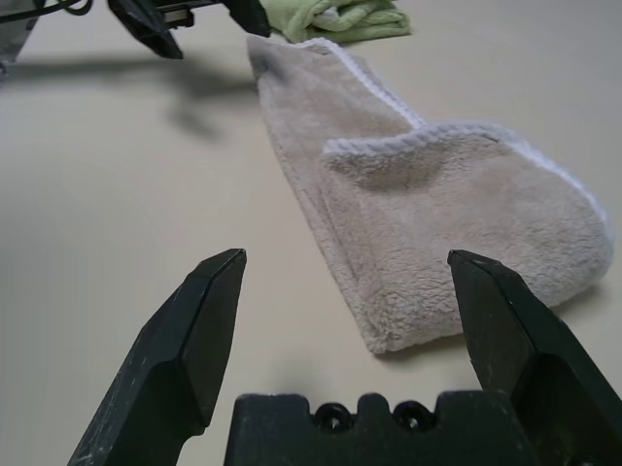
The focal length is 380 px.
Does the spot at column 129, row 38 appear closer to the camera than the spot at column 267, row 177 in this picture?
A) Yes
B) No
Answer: B
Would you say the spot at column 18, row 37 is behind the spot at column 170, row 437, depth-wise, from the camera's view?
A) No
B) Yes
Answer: B
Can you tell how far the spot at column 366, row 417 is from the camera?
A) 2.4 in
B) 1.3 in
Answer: A
